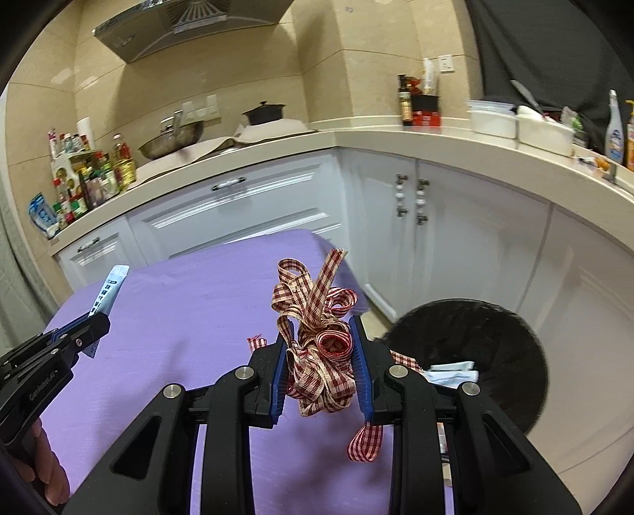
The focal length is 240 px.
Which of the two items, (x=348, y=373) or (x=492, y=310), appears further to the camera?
(x=492, y=310)

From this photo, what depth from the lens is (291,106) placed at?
46.26 inches

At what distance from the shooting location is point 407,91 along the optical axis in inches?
30.30

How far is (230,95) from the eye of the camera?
100.6 cm

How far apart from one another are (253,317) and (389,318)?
0.734m

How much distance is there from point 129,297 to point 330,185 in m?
0.775

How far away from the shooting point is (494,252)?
1.318ft

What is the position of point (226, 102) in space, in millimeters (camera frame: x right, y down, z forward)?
(-500, -882, 1019)

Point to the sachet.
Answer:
(108, 287)

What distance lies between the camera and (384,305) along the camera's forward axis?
0.946 meters

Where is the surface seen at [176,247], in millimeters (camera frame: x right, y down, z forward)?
(-521, -70, 771)

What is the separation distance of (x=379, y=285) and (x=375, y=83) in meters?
0.869

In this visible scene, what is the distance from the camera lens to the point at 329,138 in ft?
2.599

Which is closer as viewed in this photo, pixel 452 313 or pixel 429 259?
pixel 452 313

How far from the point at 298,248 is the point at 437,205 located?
34.3cm

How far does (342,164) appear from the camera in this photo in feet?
2.853

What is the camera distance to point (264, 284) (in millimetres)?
360

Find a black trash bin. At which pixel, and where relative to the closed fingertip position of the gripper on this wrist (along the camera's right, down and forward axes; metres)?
[483, 349], offset (0.304, 0.117, 0.231)

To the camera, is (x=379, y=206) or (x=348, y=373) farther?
(x=379, y=206)
